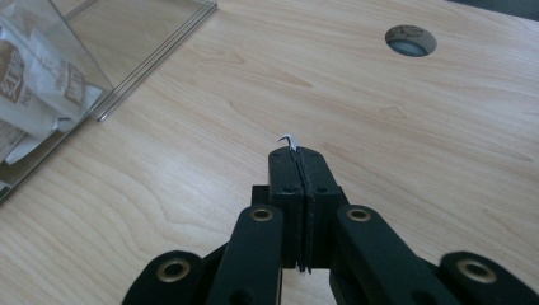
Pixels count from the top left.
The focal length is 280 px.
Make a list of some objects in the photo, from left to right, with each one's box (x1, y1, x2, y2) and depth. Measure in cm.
clear acrylic box: [0, 0, 216, 201], 22.4 cm
white paper packet: [0, 17, 57, 139], 19.0 cm
white paper packet: [1, 0, 88, 121], 21.0 cm

